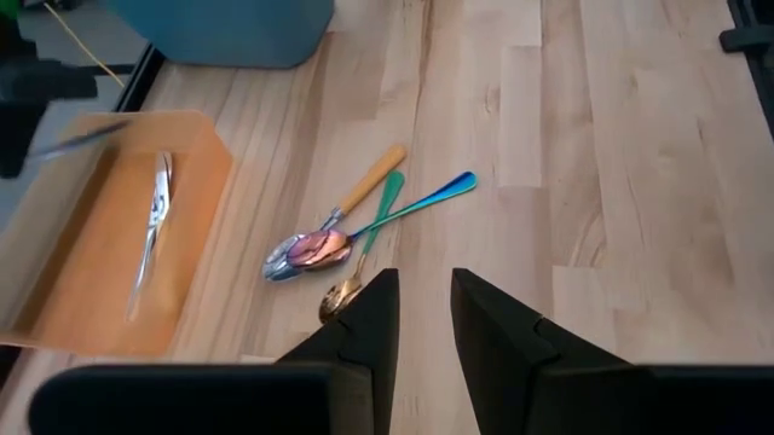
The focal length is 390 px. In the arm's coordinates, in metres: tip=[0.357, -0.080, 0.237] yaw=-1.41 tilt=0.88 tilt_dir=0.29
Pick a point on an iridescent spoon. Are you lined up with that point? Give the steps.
Iridescent spoon: pixel (321, 249)
Spot straight below the gripper: (451, 392)
Gap right in the picture: about -0.112 m
Gap up in the picture: about 0.123 m
Picture right, in the arm's axes = (cos(yaw), sin(yaw)) = (cos(-1.41), sin(-1.41)) = (0.160, -0.987)
Picture up, in the arm's axes = (-sin(yaw), cos(yaw)) = (0.987, 0.160)
Move = gap right * picture right + gap up * picture up = -0.112 * (0.160, -0.987) + 0.123 * (0.987, 0.160) = (0.103, 0.130) m
Goal = tip + move = (0.357, -0.080) + (0.103, 0.130) = (0.460, 0.050) m
Distance to move = sqrt(0.103^2 + 0.130^2) = 0.166 m
Lined up (within 0.02 m)? 0.166 >= 0.02, so no
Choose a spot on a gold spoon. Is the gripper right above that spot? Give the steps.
Gold spoon: pixel (342, 291)
Spot straight below the gripper: (451, 392)
Gap right in the picture: about -0.091 m
Gap up in the picture: about 0.086 m
Picture right, in the arm's axes = (cos(yaw), sin(yaw)) = (cos(-1.41), sin(-1.41)) = (0.160, -0.987)
Picture up, in the arm's axes = (-sin(yaw), cos(yaw)) = (0.987, 0.160)
Move = gap right * picture right + gap up * picture up = -0.091 * (0.160, -0.987) + 0.086 * (0.987, 0.160) = (0.070, 0.104) m
Goal = tip + move = (0.357, -0.080) + (0.070, 0.104) = (0.427, 0.024) m
Distance to move = sqrt(0.070^2 + 0.104^2) = 0.125 m
Lined up (within 0.02 m)? 0.125 >= 0.02, so no
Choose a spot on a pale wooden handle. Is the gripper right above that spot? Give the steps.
Pale wooden handle: pixel (393, 156)
Spot straight below the gripper: (451, 392)
Gap right in the picture: about -0.044 m
Gap up in the picture: about 0.234 m
Picture right, in the arm's axes = (cos(yaw), sin(yaw)) = (cos(-1.41), sin(-1.41)) = (0.160, -0.987)
Picture up, in the arm's axes = (-sin(yaw), cos(yaw)) = (0.987, 0.160)
Move = gap right * picture right + gap up * picture up = -0.044 * (0.160, -0.987) + 0.234 * (0.987, 0.160) = (0.224, 0.081) m
Goal = tip + move = (0.357, -0.080) + (0.224, 0.081) = (0.581, 0.001) m
Distance to move = sqrt(0.224^2 + 0.081^2) = 0.238 m
Lined up (within 0.02 m)? 0.238 >= 0.02, so no
